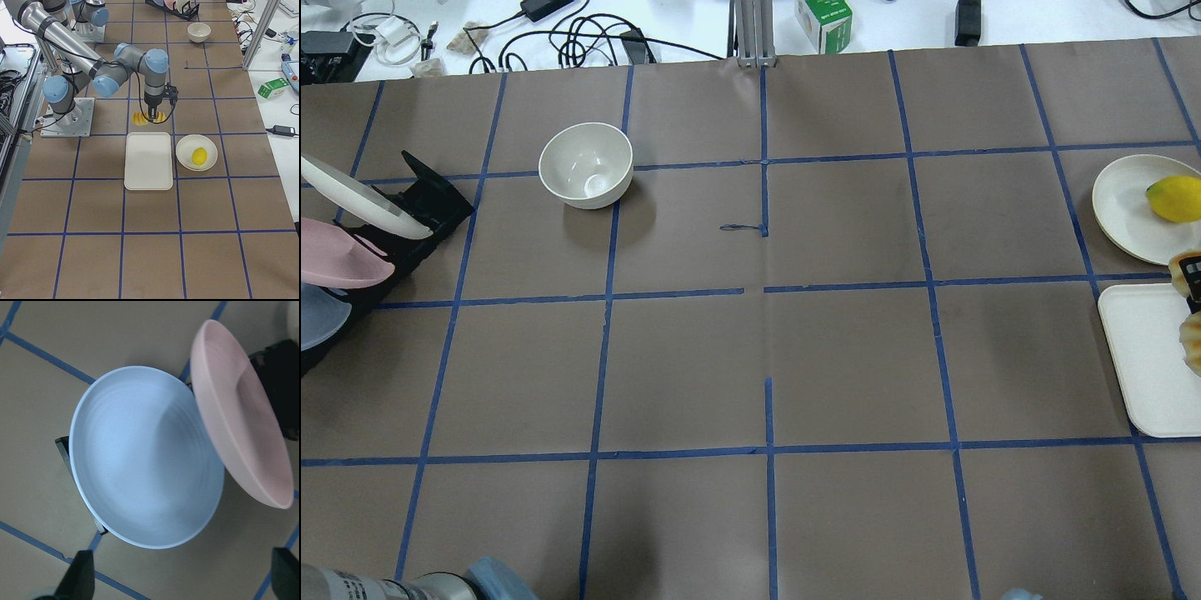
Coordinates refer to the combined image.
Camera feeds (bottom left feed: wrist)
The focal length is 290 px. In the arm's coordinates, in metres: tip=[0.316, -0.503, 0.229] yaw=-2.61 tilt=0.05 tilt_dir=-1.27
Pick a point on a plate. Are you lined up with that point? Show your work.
Plate: at (144, 462)
Spot straight below the gripper: (167, 488)
Gap right in the picture ≈ -0.029 m
Gap up in the picture ≈ 0.031 m
Picture right, in the arm's axes = (cos(yaw), sin(yaw)) = (cos(-2.61), sin(-2.61)) = (-0.862, -0.507)
Picture up, in the arm's axes = (-sin(yaw), cos(yaw)) = (0.507, -0.862)
Move = gap right * picture right + gap up * picture up = -0.029 * (-0.862, -0.507) + 0.031 * (0.507, -0.862) = (0.041, -0.012) m
Target = tip + move = (0.316, -0.503) + (0.041, -0.012) = (0.357, -0.515) m
Distance to move = sqrt(0.041^2 + (-0.012)^2) = 0.043 m
Lined up (within 0.02 m)? 0.043 >= 0.02, so no
